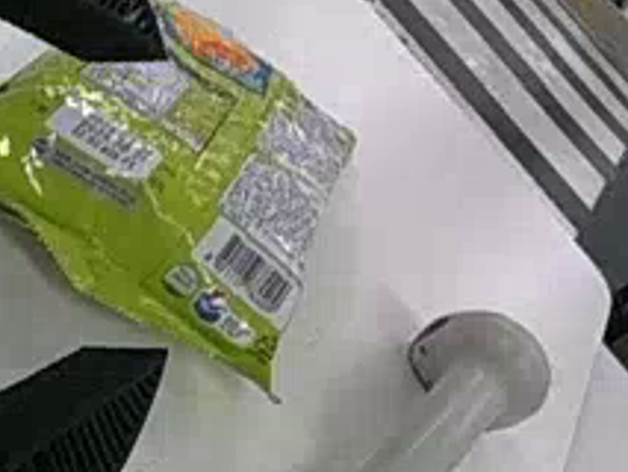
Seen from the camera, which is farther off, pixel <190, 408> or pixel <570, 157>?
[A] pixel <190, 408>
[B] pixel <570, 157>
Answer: B
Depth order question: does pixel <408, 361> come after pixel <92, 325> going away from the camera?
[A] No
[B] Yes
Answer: B
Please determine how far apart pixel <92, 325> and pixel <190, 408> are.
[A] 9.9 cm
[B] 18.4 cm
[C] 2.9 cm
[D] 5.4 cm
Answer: D
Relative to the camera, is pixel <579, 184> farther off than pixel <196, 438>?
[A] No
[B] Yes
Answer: B
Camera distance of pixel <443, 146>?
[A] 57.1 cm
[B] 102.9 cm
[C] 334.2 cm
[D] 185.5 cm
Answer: A
